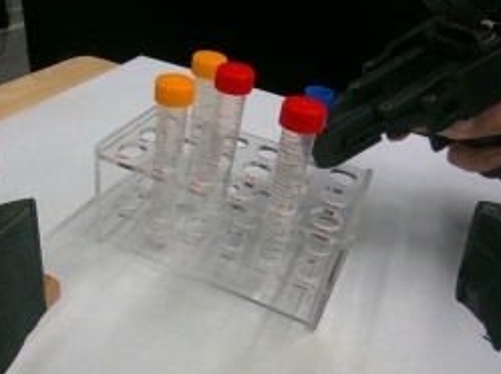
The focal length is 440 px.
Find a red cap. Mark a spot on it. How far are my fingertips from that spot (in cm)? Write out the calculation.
Where the fingertips would meet: pixel (249, 226), depth: about 11.2 cm
Red cap: pixel (302, 109), depth: about 20.0 cm
Ahead = object depth - fingertip depth = 20.0 - 11.2 = 8.8 cm
Right of the fingertips: about 3.3 cm
Down from the fingertips: about -4.9 cm
Distance = sqrt(ahead^2 + right^2 + down^2) = sqrt(8.8^2 + 3.3^2 + (-4.9)^2) = 10.6 cm
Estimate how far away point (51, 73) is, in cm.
56.5
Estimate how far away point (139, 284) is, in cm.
27.2
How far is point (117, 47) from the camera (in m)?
1.406
